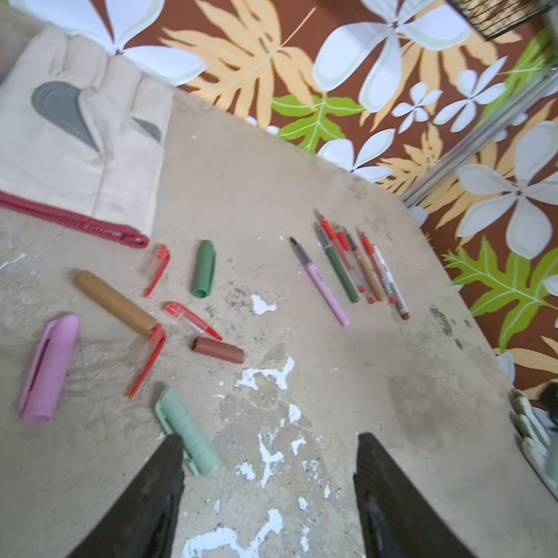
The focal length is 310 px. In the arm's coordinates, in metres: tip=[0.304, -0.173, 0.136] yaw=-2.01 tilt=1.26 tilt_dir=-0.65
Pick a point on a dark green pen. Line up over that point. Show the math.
Dark green pen: at (329, 249)
Where the gripper would land: (143, 507)
Error right in the picture ≈ 0.175 m
Error up in the picture ≈ 0.288 m
Picture right, in the arm's axes = (cos(yaw), sin(yaw)) = (cos(-2.01), sin(-2.01)) = (-0.425, -0.905)
Picture up, in the arm's axes = (-sin(yaw), cos(yaw)) = (0.905, -0.425)
Move = error right · picture right + error up · picture up = 0.175 · (-0.425, -0.905) + 0.288 · (0.905, -0.425) = (0.186, -0.281) m
New position = tip + move = (0.304, -0.173) + (0.186, -0.281) = (0.490, -0.454) m
Distance to move = √(0.186² + (-0.281)²) = 0.337 m
Lined up before the move (within 0.02 m)? 0.337 ≥ 0.02, so no
